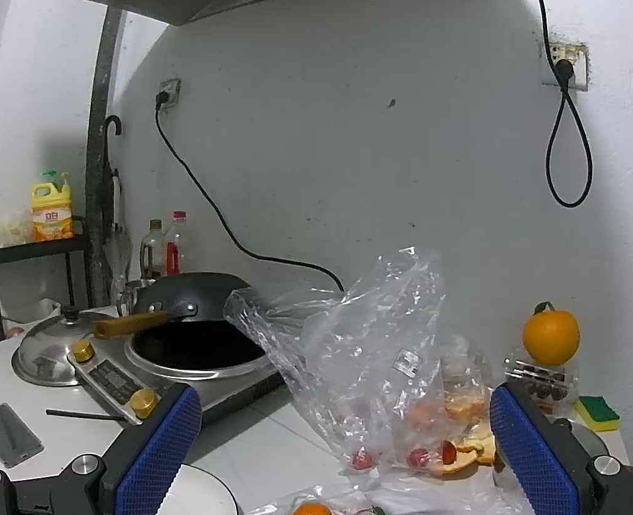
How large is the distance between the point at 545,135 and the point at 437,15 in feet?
1.061

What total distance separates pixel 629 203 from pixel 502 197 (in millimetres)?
247

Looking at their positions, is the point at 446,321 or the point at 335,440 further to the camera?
the point at 446,321

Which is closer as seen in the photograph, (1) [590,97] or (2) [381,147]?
(1) [590,97]

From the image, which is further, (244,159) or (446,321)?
(244,159)

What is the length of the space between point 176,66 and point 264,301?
0.797 m

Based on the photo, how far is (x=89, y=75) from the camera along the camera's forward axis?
1.108 metres

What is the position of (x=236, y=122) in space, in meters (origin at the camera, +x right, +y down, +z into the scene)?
(-0.200, -0.333, 0.897)

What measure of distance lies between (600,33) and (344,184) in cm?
61.8

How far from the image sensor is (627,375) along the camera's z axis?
524 millimetres

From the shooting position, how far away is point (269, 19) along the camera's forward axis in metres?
0.823

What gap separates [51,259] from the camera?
116.2 centimetres

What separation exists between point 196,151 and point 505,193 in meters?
0.765

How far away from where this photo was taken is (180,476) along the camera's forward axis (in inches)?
15.48

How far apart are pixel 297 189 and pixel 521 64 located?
0.533m

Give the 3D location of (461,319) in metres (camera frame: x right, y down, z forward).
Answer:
(0.276, 0.118, 0.688)

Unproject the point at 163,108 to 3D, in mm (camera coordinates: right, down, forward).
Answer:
(-464, -449, 1028)

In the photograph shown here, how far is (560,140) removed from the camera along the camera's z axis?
56.0cm

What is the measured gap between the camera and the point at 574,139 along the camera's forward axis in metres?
0.546

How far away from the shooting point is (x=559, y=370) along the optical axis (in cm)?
51.5

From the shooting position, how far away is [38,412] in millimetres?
488
